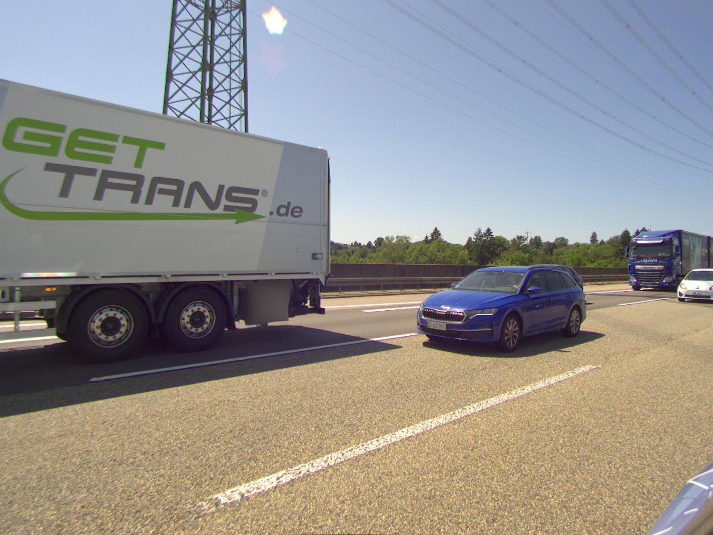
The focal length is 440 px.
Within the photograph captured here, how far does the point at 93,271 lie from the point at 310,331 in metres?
4.42

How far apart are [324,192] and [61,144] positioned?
4485mm

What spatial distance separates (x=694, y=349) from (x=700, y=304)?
39.6ft

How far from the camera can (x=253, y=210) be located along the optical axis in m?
7.80

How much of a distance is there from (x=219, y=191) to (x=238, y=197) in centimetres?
35

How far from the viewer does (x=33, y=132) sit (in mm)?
5635

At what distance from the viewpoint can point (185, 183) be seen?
275 inches

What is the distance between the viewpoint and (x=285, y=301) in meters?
9.00

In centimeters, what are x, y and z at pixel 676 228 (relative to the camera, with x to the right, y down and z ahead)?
(2100, -248, 2947)

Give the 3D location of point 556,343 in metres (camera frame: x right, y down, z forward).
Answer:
(3.81, 1.39, 8.53)

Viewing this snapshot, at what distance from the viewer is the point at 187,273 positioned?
22.9 ft

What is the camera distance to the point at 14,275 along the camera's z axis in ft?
18.1

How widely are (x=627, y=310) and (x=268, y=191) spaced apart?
13.1m

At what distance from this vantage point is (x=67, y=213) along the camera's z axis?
5900 mm

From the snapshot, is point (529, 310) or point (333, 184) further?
point (333, 184)

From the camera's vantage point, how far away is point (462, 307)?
7.62 metres

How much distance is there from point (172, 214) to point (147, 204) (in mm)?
382

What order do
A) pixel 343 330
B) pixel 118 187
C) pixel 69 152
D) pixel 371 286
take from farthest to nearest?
pixel 371 286 > pixel 343 330 > pixel 118 187 > pixel 69 152

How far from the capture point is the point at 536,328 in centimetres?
829

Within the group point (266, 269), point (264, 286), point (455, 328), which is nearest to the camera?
point (455, 328)

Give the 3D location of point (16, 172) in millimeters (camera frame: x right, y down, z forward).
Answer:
(-4319, -1155, 5514)

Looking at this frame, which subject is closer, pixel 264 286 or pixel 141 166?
pixel 141 166
